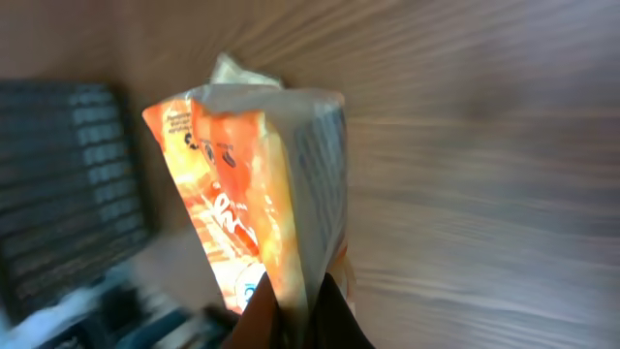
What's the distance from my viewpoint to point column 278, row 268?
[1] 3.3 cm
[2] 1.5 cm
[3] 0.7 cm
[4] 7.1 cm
[4]
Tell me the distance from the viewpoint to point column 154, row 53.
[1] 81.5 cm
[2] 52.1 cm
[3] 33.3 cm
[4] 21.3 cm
[2]
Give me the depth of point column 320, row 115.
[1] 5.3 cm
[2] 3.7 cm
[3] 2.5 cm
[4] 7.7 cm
[4]
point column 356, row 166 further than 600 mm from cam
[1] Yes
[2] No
[2]
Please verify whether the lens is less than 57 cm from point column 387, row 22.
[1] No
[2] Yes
[2]
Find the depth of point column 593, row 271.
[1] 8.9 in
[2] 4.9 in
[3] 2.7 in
[1]
